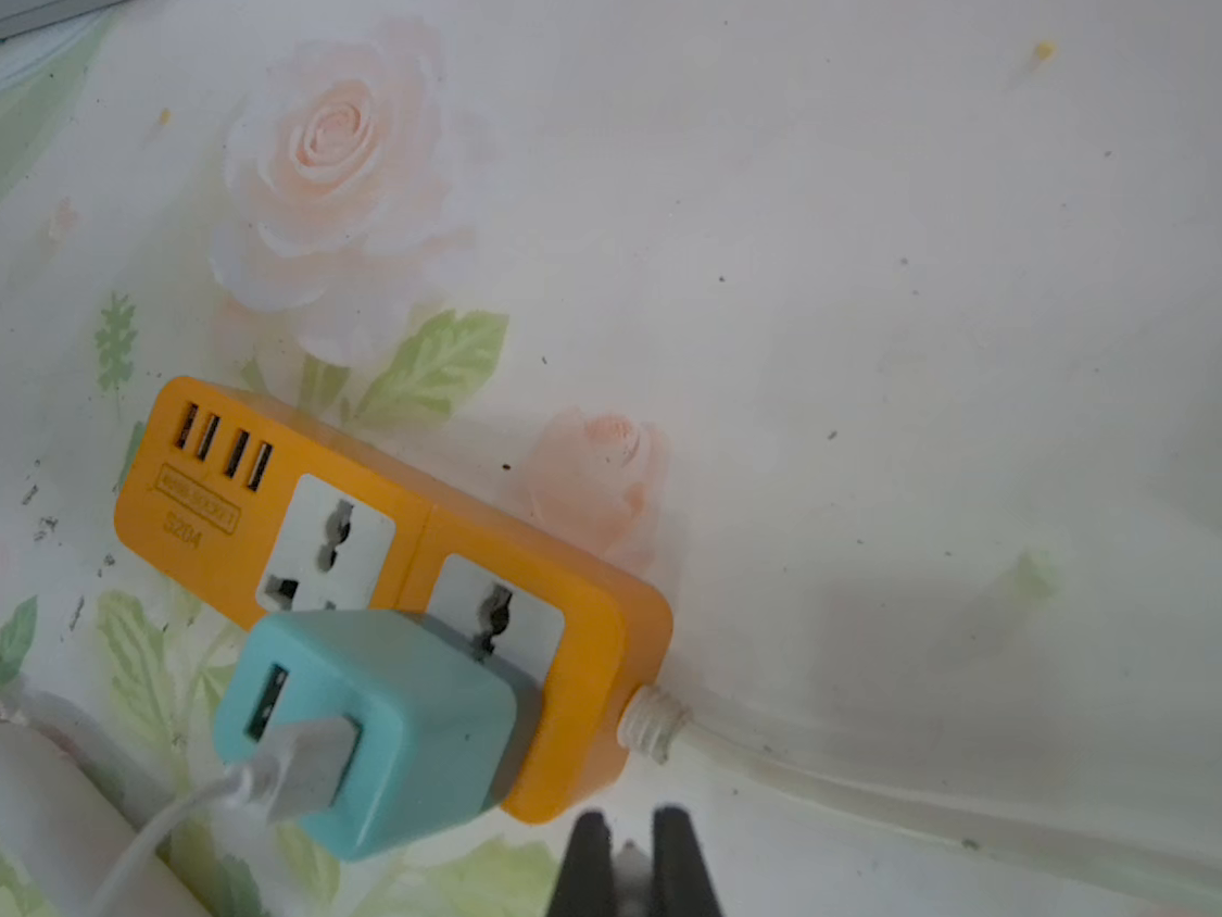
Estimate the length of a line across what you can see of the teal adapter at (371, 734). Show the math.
True size ≈ 5.5 cm
Opposite edges: (237, 666), (499, 800)
Size in the image = sqrt((499 - 237)^2 + (800 - 666)^2) = 294 px
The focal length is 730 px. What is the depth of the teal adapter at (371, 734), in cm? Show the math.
Depth = focal length * true size / size in the image = 730 * 5.5 / 294 = 13.7 cm
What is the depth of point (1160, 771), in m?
0.144
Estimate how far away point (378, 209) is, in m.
0.238
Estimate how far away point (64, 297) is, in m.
0.288
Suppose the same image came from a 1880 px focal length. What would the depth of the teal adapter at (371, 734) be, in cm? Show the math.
Depth = focal length * true size / size in the image = 1880 * 5.5 / 294 = 35.2 cm
